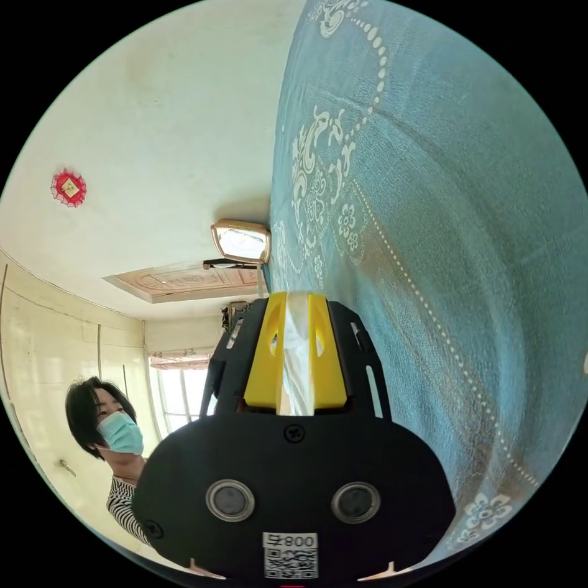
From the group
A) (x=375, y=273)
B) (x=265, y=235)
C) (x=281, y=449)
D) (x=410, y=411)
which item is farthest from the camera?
(x=265, y=235)

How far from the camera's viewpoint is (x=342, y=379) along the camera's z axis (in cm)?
6.6

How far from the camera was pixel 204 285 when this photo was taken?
1997 millimetres

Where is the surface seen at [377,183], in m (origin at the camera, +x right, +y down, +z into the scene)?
(0.064, -0.085, 0.111)

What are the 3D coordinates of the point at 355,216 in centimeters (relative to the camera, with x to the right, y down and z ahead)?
(5.8, -7.3, 15.0)

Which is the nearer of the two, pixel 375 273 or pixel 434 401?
pixel 434 401

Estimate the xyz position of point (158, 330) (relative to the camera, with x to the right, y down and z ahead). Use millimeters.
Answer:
(-2664, 686, 2780)

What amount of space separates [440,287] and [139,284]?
2.403 m

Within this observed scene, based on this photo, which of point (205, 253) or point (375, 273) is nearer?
point (375, 273)

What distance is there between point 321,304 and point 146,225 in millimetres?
1170

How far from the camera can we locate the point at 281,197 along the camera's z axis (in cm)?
52.1

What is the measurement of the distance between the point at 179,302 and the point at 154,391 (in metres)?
2.324

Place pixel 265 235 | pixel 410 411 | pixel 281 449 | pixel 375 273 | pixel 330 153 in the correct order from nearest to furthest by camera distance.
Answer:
pixel 281 449 → pixel 410 411 → pixel 375 273 → pixel 330 153 → pixel 265 235

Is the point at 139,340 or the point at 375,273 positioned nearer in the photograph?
the point at 375,273

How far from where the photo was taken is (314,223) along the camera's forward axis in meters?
0.266

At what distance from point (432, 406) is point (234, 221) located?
40.52 inches

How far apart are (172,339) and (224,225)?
9.773ft

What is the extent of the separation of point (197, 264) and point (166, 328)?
2299 mm

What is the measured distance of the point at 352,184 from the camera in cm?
14.5

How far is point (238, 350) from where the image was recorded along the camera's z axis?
76mm

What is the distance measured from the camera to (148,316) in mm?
2544

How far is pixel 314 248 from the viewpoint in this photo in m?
0.281

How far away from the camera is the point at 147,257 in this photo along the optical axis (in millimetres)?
1054
